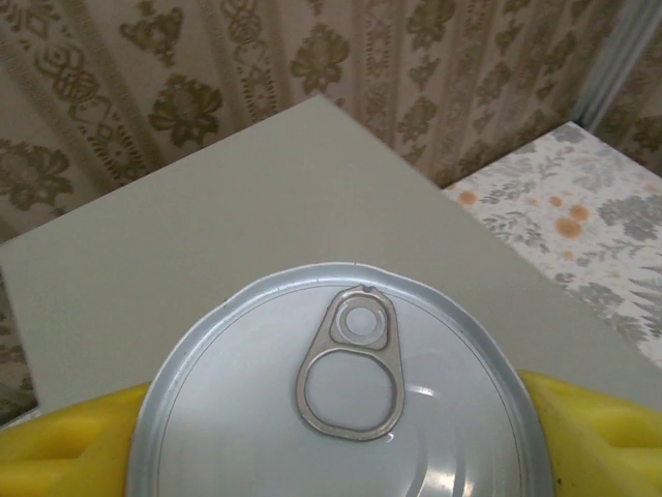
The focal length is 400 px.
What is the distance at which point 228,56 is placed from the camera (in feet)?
1.148

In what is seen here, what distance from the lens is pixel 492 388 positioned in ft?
0.262

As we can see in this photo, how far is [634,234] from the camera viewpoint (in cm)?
61.7

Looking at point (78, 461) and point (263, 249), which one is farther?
point (263, 249)

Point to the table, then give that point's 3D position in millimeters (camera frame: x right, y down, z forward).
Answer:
[207, 238], at (-65, -5, 206)

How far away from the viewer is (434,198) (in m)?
0.214

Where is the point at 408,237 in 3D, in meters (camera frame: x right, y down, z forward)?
(0.037, -0.006, 0.201)

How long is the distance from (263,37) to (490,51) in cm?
33.3

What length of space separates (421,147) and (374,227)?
0.433 meters

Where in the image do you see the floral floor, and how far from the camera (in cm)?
(590, 217), 63.9 cm

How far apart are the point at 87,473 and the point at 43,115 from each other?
333 mm

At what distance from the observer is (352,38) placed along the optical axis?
40.5cm

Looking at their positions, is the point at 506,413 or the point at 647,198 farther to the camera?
the point at 647,198

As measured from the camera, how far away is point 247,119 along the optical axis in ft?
1.331

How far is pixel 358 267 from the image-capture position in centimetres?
9.4

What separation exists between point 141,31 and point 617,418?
358 mm

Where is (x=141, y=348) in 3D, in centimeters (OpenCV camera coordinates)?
(-8.4, 4.3, 17.3)

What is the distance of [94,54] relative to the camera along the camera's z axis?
294 mm

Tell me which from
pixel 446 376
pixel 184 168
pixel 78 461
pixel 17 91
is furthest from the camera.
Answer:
pixel 17 91
